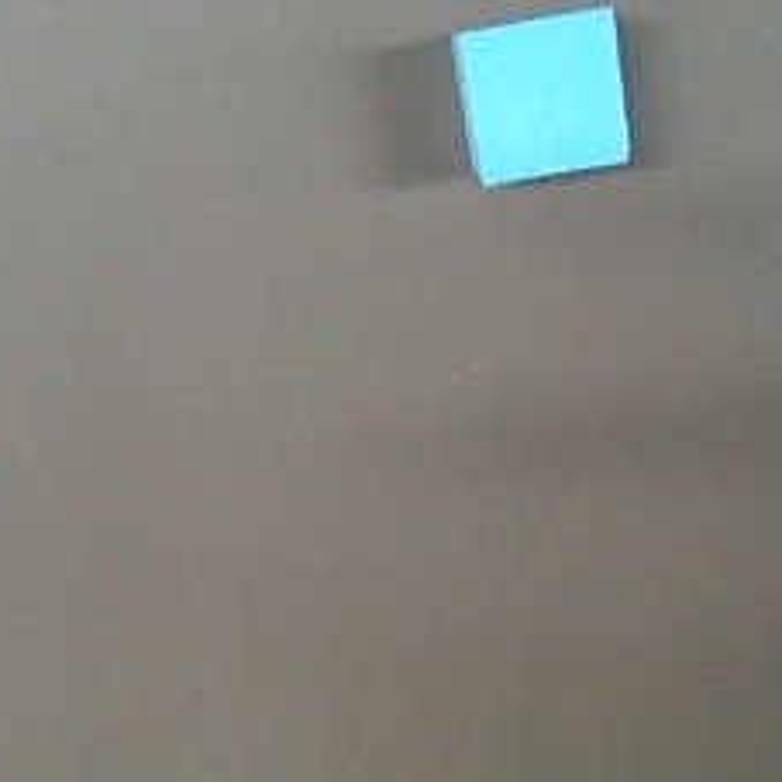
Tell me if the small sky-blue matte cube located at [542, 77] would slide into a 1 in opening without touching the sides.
No
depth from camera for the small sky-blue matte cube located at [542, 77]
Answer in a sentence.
The camera sees the small sky-blue matte cube located at [542, 77] at a depth of 20.4 in.
